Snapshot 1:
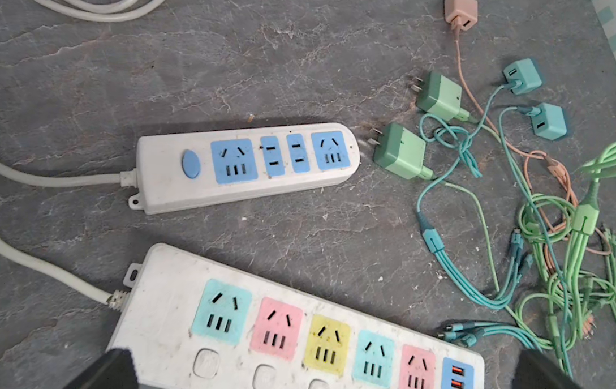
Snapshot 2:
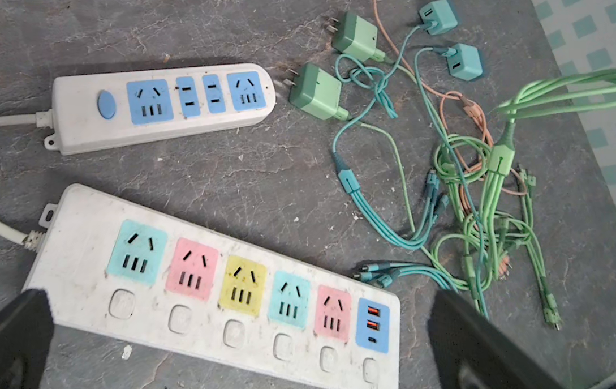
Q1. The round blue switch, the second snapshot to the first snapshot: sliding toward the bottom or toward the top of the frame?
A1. Toward the bottom

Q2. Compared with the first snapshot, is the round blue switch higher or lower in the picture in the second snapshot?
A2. Higher

